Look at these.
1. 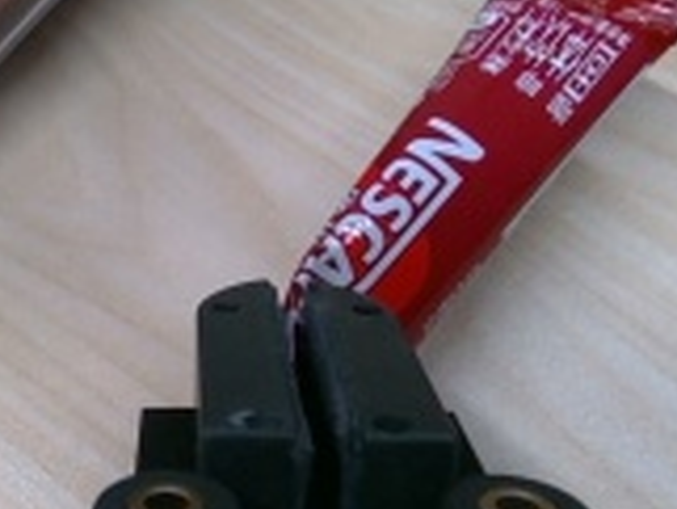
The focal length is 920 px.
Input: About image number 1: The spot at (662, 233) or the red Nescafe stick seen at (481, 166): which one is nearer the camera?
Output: red Nescafe stick seen at (481, 166)
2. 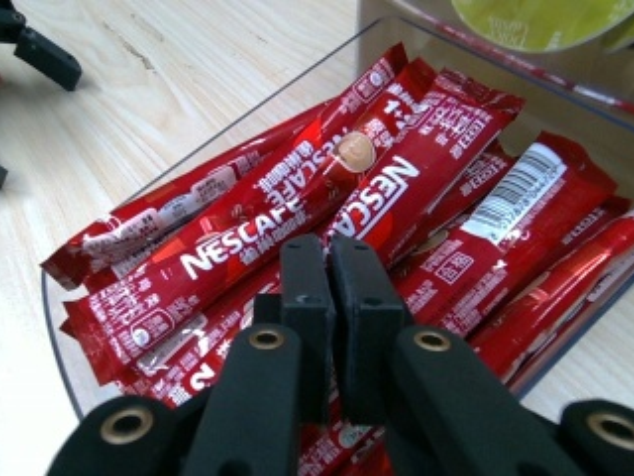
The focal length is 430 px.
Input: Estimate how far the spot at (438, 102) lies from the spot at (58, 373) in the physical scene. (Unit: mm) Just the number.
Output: 182
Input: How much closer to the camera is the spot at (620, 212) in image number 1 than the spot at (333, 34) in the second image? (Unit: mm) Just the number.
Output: 172
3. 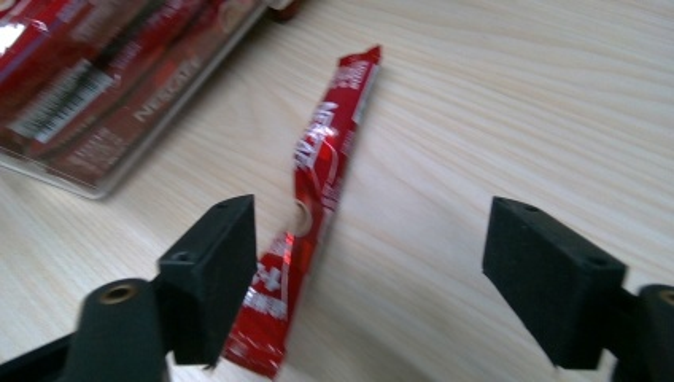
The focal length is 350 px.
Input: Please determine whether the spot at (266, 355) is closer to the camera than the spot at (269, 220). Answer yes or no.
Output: Yes
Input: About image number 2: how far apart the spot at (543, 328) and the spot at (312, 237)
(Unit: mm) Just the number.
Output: 60
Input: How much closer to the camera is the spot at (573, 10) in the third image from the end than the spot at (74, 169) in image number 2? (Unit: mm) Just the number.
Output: 121
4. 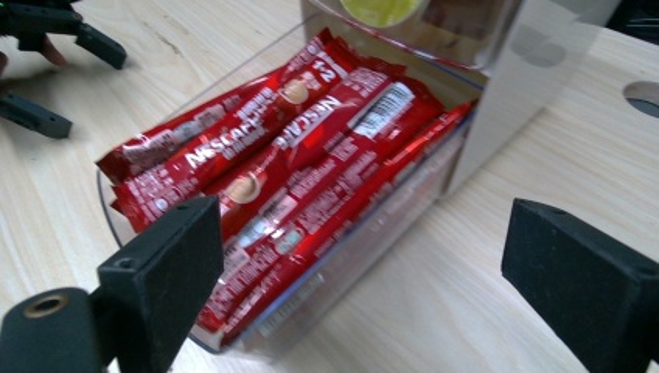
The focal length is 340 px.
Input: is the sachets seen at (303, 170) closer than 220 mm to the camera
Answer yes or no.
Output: Yes
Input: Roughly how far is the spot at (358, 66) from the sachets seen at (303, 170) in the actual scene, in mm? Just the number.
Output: 77
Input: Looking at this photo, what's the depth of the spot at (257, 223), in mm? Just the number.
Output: 146
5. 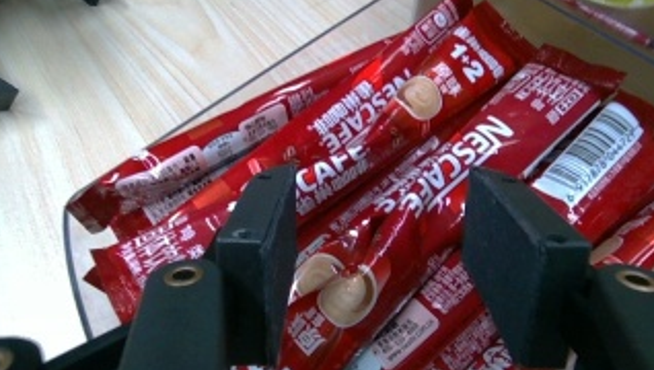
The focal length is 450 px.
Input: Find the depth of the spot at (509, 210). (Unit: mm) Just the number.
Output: 75
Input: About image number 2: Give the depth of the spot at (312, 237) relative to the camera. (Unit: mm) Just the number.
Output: 118
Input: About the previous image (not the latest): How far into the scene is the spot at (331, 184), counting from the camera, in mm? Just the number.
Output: 150
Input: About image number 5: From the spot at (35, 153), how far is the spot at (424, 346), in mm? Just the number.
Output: 207
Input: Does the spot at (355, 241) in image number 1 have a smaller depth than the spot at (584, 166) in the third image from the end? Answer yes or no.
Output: Yes
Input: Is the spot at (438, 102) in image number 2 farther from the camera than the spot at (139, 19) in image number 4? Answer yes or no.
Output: No
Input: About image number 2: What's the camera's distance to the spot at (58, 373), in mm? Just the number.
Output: 174
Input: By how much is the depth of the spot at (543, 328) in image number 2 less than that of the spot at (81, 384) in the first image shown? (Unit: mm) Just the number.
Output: 26
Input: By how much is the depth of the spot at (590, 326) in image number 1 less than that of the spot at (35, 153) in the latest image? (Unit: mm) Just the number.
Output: 77
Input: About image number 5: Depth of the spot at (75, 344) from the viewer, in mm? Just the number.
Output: 168
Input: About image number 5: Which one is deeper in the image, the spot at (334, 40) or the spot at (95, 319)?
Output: spot at (334, 40)
